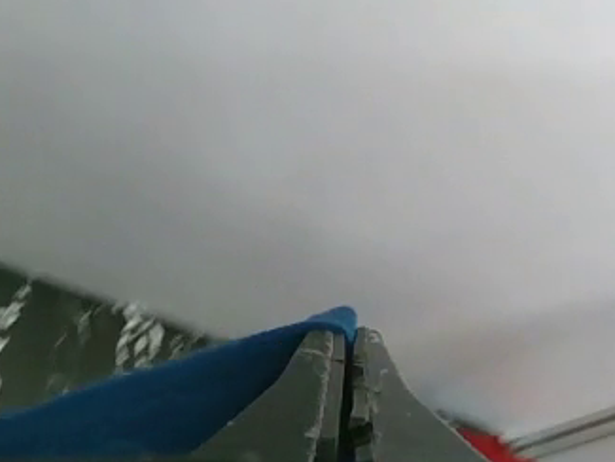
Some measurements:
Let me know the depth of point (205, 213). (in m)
0.607 meters
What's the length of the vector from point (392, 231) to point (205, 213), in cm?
15.7 centimeters
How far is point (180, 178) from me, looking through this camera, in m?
0.568 meters
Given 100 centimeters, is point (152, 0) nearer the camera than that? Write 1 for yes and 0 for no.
1
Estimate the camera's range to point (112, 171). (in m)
0.562 meters
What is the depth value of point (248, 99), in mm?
494 millimeters
